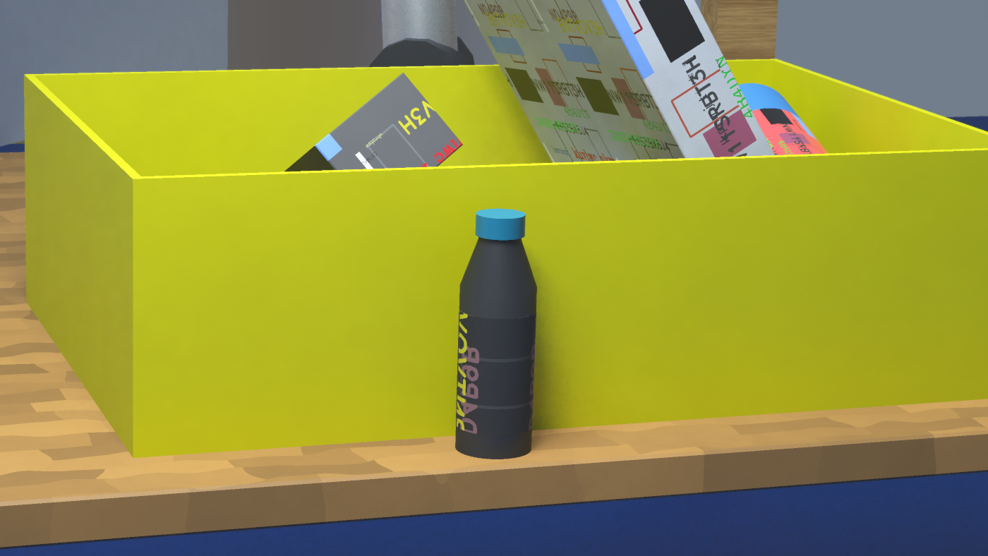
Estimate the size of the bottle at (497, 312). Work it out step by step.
Physical span ≈ 15.2 cm
Edges: (493, 459), (500, 209)
Span in the image = √((500 - 493)² + (459 - 209)²) = 250 px
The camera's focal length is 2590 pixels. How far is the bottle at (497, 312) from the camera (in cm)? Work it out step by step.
Depth = focal length × physical span / span in the image = 2590 × 15.2 / 250 = 157.5 cm
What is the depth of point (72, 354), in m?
1.735
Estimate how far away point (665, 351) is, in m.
1.648
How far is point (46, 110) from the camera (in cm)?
178.7
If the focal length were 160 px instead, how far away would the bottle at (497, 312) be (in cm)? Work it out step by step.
Depth = focal length × physical span / span in the image = 160 × 15.2 / 250 = 9.7 cm
